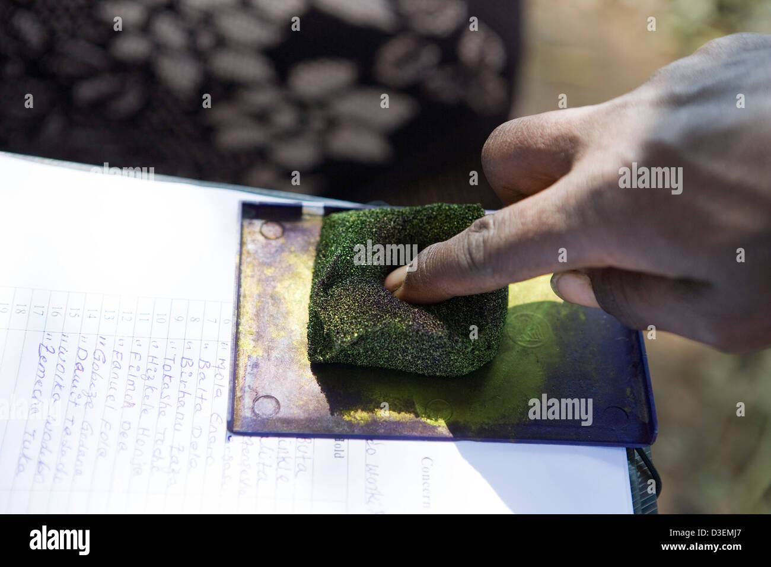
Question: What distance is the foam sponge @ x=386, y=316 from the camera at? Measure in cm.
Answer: 23.1

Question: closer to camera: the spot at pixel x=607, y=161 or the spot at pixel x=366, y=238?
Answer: spot at pixel x=607, y=161

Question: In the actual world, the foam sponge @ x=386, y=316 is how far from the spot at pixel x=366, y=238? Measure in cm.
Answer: 2.7

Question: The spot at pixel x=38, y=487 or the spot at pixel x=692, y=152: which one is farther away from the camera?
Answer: spot at pixel x=38, y=487

